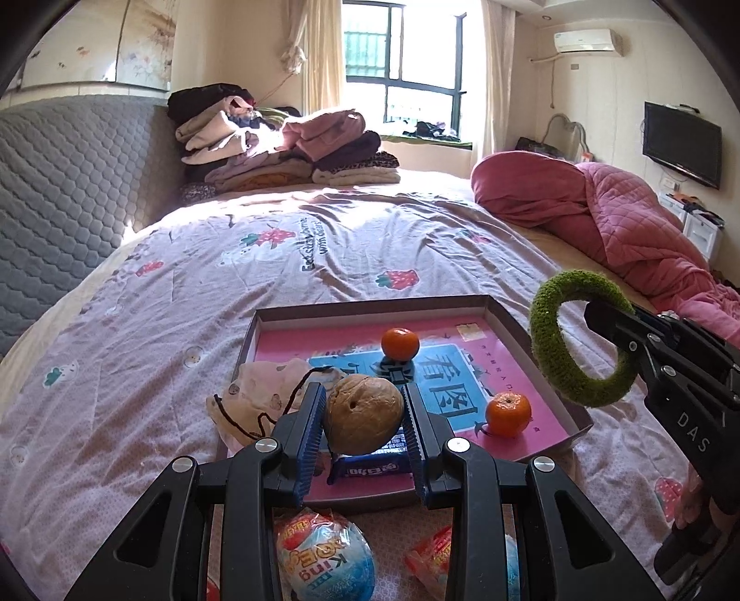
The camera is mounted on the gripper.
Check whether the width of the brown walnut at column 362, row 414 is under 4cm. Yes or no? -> Yes.
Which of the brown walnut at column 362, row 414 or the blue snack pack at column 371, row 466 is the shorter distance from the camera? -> The brown walnut is nearer.
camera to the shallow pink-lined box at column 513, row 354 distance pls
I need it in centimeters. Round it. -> Approximately 30cm.
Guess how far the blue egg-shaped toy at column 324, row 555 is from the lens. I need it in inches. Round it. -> Looks like 4in.
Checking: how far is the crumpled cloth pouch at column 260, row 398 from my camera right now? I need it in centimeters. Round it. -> Roughly 15cm.
